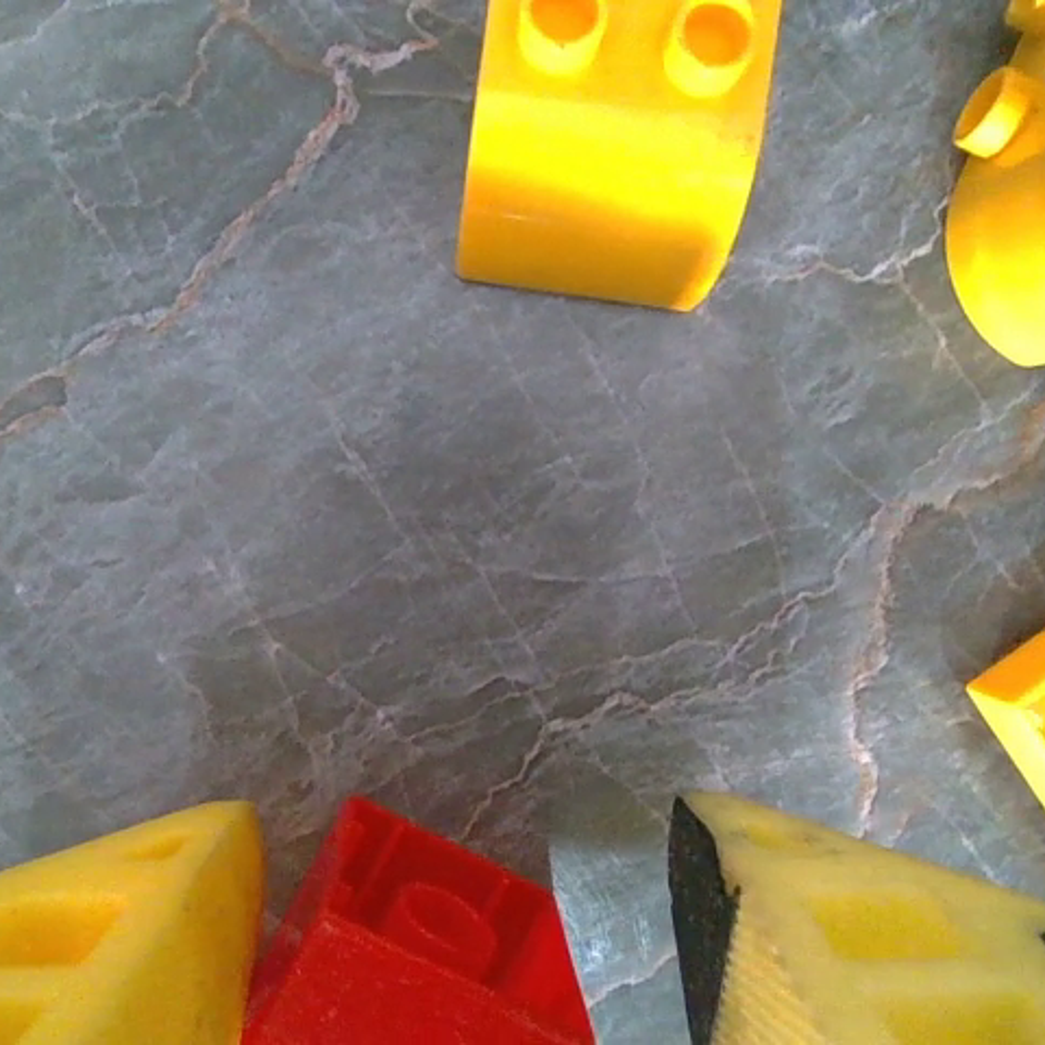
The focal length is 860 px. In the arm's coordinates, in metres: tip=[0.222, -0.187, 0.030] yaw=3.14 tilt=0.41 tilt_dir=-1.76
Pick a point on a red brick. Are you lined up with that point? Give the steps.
Red brick: pixel (412, 937)
Going straight down, the gripper lands at: (465, 774)
Offset right in the image ≈ -0.007 m
Offset up in the image ≈ -0.006 m
Image right, in the arm's axes = (cos(yaw), sin(yaw)) = (cos(3.14), sin(3.14)) = (-1.000, 0.002)
Image up, in the arm's axes = (-sin(yaw), cos(yaw)) = (-0.002, -1.000)
Move = offset right × image right + offset up × image up = -0.007 × (-1.000, 0.002) + (-0.006) × (-0.002, -1.000) = (0.007, 0.006) m
Goal = tip + move = (0.222, -0.187) + (0.007, 0.006) = (0.229, -0.181) m
Length of the move = √(0.007² + 0.006²) = 0.009 m
Lined up (within 0.02 m)? 0.009 < 0.02, so yes
